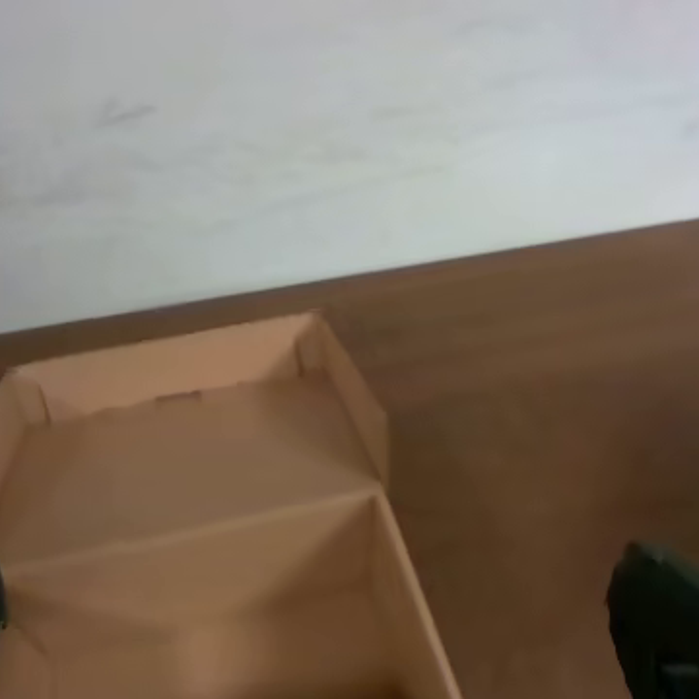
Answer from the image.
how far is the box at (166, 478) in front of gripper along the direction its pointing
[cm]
19.4
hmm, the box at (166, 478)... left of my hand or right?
left
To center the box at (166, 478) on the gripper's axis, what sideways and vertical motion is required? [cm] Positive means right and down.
[-7.6, 13.1]
